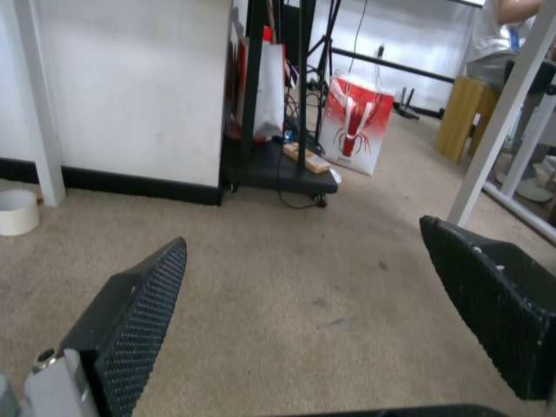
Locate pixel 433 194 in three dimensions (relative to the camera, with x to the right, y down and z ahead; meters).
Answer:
(0.754, -0.068, 1.355)

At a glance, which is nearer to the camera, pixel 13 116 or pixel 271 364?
pixel 271 364

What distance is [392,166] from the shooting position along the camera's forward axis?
1.53 m

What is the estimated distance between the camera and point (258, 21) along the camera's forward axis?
81.5 cm

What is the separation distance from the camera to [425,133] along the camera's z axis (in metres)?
2.34

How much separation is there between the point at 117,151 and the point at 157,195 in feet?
0.47

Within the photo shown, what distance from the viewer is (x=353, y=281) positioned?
749 mm

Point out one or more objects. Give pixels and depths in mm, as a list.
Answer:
- black cart (273,168): 988 mm

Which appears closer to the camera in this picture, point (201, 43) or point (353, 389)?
point (353, 389)

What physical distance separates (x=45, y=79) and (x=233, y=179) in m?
0.52

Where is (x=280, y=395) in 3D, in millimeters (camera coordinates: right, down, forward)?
(5, 235, 480)

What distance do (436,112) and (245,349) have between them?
3232 millimetres

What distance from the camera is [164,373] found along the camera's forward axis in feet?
1.55

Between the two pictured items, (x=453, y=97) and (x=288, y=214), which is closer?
(x=288, y=214)

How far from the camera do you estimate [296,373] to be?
1.703 ft

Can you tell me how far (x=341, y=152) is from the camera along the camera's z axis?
132.5 cm

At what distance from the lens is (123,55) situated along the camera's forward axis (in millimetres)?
699

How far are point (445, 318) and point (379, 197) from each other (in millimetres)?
539
